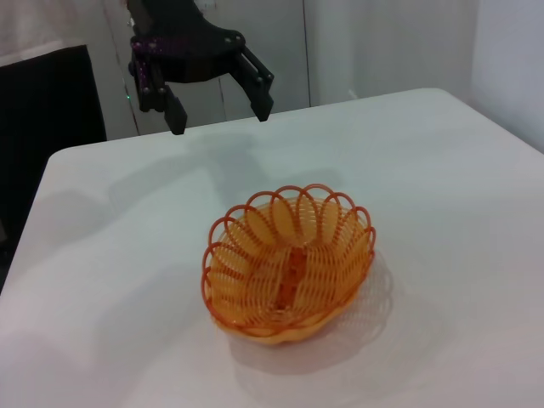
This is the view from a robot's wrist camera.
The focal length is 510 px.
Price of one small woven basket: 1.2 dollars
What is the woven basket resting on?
A white table
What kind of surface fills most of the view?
A smooth white tabletop
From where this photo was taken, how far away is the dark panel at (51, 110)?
119.2 centimeters
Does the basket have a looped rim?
Yes, it does
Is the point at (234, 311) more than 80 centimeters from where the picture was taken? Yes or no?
No
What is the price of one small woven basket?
1.2 dollars
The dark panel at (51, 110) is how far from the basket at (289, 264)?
92.6 centimeters
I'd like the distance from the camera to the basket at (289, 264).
48.4 centimeters
